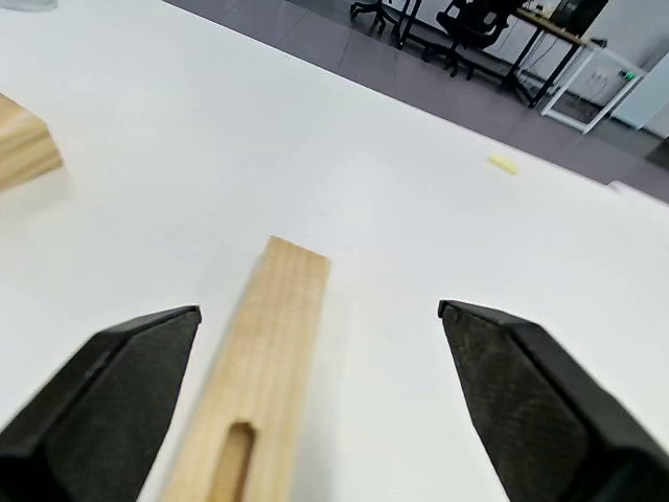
Prompt: farther from camera: point (x=133, y=327) than point (x=253, y=295)? Answer yes or no.
Response: No.

Prompt: Give me the range from the camera to point (x=408, y=283). (in cm)
Response: 20 cm.

Prompt: Point (x=419, y=255) — depth (cm)?
Response: 22 cm.

Prompt: How far back is point (x=125, y=186) relative to point (x=364, y=438), as seen by the camera (cm)?
Response: 4 cm.

Prompt: Along the viewing direction, how far away is point (x=290, y=463) (cm)?
Response: 10 cm.

Prompt: Give an estimate of the distance between point (x=408, y=283) and point (x=419, y=255). (in cm)
Response: 3 cm.

